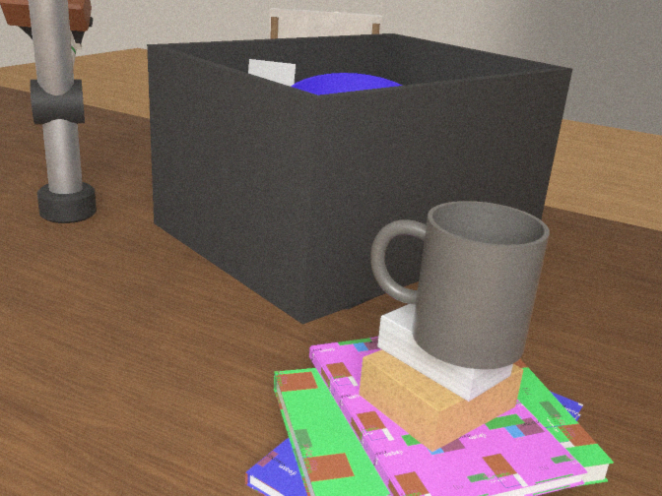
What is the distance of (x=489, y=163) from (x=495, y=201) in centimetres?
5.6

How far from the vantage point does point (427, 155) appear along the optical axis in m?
0.71

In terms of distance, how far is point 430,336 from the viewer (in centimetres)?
44.9

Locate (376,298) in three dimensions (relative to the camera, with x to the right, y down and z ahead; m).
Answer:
(0.048, 0.054, 0.733)

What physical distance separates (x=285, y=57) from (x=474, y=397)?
1.923 feet

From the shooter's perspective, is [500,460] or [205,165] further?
[205,165]

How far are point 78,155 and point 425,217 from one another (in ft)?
1.42

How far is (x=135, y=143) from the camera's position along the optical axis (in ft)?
3.90

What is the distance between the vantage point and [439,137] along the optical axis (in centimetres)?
71.1

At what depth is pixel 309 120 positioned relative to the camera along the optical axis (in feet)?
1.96

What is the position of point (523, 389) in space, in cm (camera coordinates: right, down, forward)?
(15.2, 11.2, 55.1)

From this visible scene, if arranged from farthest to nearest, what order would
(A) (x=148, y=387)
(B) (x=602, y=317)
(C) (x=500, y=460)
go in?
(B) (x=602, y=317) → (A) (x=148, y=387) → (C) (x=500, y=460)

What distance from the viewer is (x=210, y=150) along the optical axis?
73.1 cm

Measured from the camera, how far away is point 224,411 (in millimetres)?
543

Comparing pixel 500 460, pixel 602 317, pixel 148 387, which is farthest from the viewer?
pixel 602 317

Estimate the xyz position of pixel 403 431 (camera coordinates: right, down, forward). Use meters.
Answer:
(0.050, 0.126, 0.476)

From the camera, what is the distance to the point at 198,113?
733 millimetres

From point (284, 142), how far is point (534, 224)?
0.859ft

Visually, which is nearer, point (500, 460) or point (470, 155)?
point (500, 460)

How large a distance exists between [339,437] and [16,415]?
247mm

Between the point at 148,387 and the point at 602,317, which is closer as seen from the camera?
the point at 148,387

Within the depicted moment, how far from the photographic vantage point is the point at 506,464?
0.45 meters

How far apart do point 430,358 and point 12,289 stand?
0.45 meters
